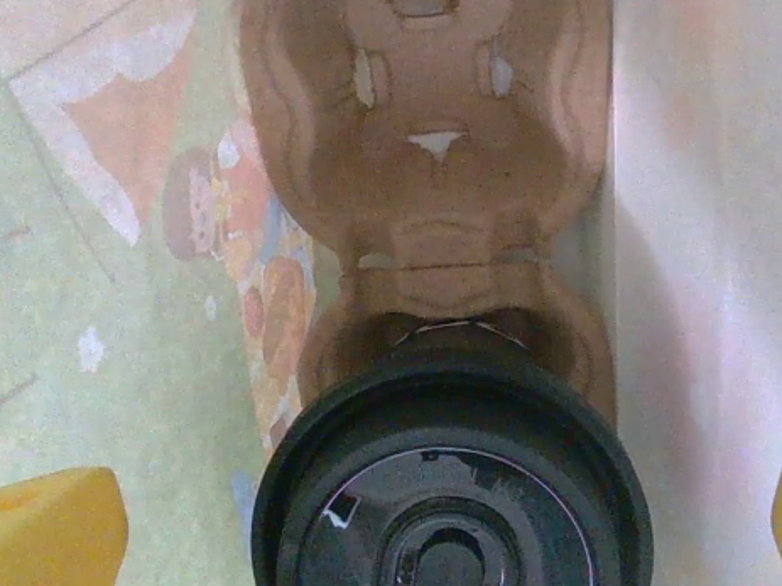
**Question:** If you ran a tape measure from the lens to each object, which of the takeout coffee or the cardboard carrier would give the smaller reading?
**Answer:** the takeout coffee

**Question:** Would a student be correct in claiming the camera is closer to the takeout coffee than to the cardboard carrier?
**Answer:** yes

